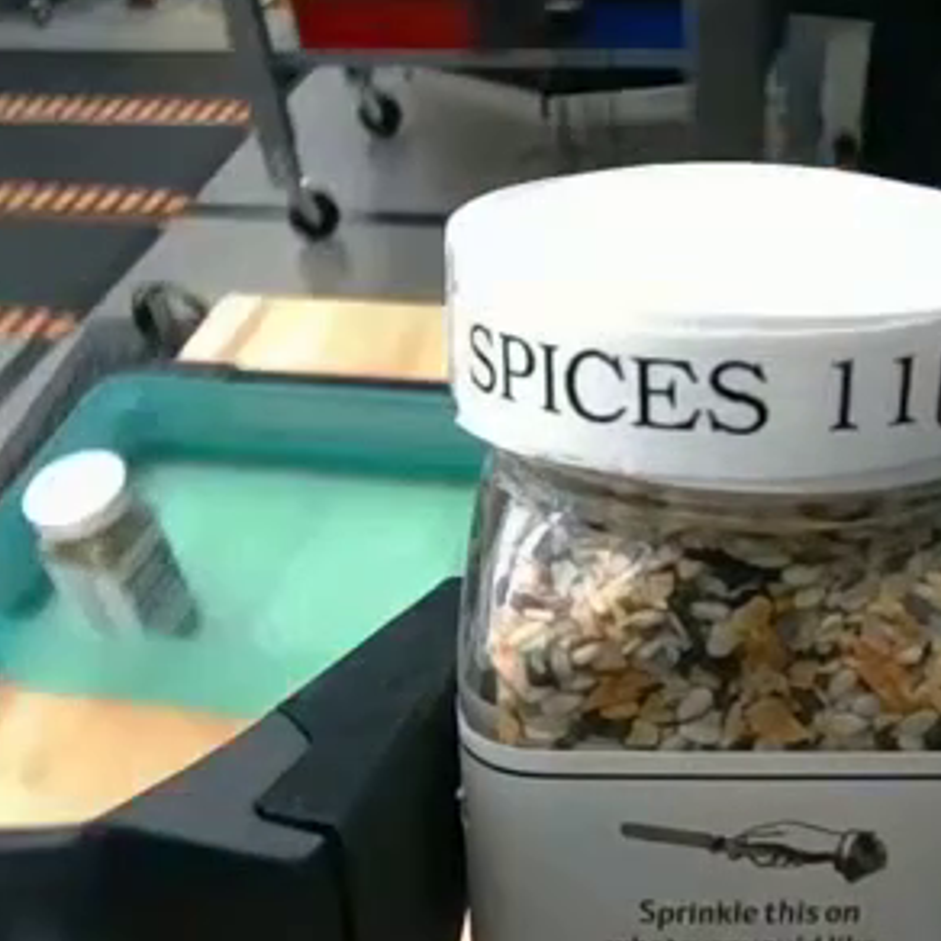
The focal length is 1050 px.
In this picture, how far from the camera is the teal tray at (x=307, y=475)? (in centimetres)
64.2 centimetres
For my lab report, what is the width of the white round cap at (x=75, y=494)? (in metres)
0.049 metres
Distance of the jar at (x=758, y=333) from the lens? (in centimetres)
5.5 centimetres
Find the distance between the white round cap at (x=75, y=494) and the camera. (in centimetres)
48.1 centimetres
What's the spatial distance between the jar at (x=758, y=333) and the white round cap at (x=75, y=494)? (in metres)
0.496 metres
